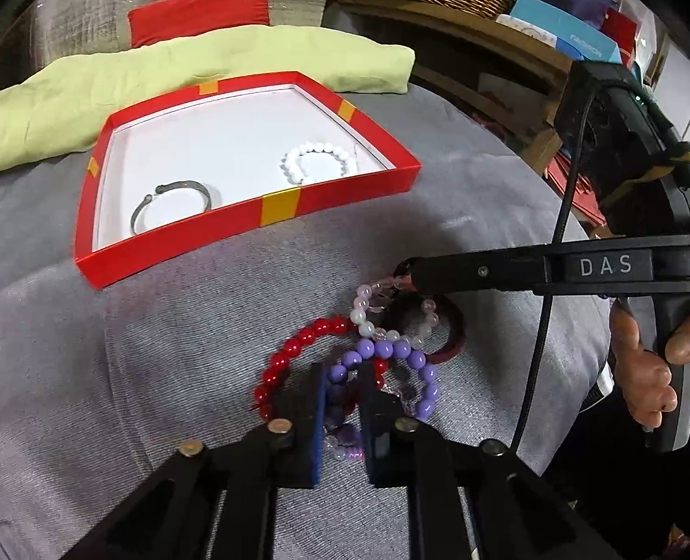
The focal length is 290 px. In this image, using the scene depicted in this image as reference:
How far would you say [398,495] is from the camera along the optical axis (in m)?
0.112

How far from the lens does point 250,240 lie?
0.178 metres

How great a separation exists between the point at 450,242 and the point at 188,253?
0.193 metres

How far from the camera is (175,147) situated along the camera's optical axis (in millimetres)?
223

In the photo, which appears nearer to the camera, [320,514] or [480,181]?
[320,514]

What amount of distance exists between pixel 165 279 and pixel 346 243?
12.0cm

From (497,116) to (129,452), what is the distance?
939 mm

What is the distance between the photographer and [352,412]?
125 millimetres

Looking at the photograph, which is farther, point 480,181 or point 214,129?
point 480,181

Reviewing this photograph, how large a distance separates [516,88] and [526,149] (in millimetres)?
218

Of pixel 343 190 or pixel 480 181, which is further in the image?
pixel 480 181

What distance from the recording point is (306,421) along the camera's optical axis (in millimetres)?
79

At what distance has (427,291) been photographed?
0.472 feet

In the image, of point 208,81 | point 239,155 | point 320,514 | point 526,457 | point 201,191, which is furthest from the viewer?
point 208,81

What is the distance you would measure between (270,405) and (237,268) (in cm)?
8.4

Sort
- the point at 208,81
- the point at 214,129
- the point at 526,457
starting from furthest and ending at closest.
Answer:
the point at 208,81, the point at 214,129, the point at 526,457

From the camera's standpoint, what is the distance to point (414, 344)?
0.154m

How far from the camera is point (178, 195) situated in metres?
0.183

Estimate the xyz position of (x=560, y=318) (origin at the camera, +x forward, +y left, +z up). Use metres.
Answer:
(0.209, -0.202, -0.032)

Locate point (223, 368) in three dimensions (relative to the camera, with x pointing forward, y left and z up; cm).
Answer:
(12.9, 6.1, -4.4)

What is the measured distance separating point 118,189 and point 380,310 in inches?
9.45

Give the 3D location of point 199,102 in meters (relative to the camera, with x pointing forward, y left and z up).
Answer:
(0.283, 0.186, 0.236)

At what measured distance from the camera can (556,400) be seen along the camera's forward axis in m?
0.163
